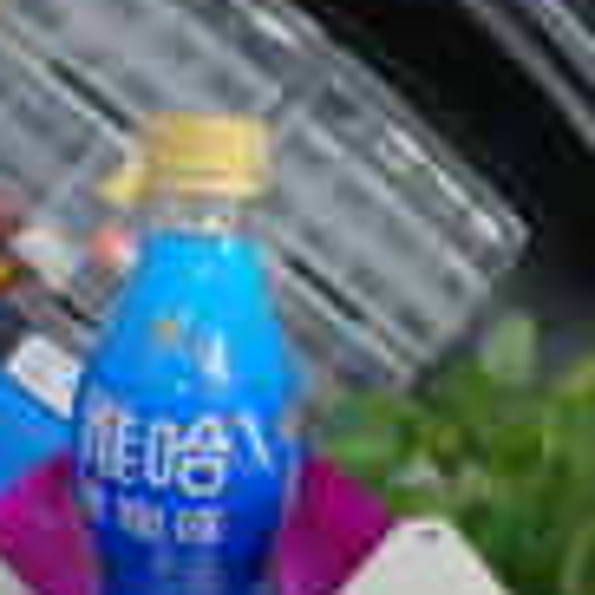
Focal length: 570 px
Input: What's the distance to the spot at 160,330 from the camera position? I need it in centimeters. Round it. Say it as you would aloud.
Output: eleven centimetres
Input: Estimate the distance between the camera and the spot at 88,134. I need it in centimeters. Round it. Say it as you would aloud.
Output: forty-eight centimetres
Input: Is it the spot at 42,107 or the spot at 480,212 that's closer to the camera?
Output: the spot at 42,107
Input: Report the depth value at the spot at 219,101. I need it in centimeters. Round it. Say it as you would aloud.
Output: forty-nine centimetres
